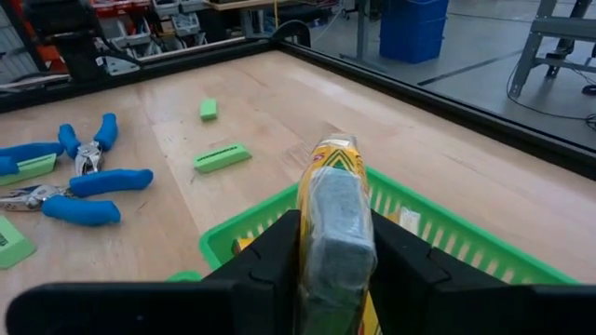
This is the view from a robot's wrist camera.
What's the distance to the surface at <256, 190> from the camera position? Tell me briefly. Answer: Looks like 0.275 meters.
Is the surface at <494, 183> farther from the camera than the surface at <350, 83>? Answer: No
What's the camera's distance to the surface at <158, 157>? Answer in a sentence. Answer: It's 0.333 meters away.
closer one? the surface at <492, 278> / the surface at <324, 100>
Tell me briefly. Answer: Looks like the surface at <492, 278>.
